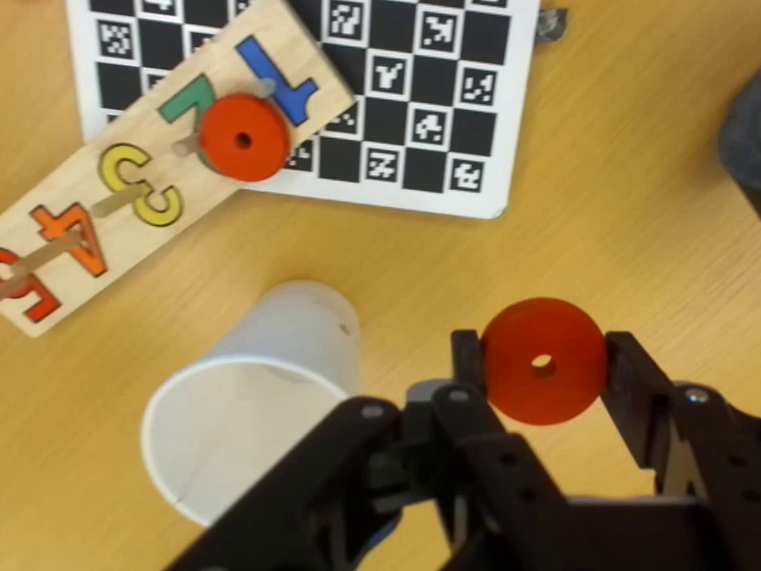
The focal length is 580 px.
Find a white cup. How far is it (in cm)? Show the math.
Pixel: (297, 334)
Edges: (154, 482), (353, 306)
Size in the image = √((353 − 154)² + (482 − 306)²) = 266 px
Actual size ≈ 12.2 cm
Distance from the camera = focal length × actual size / size in the image = 580 × 12.2 / 266 = 26.6 cm
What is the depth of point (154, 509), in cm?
36.9
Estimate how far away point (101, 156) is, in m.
0.261
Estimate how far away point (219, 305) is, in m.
0.315
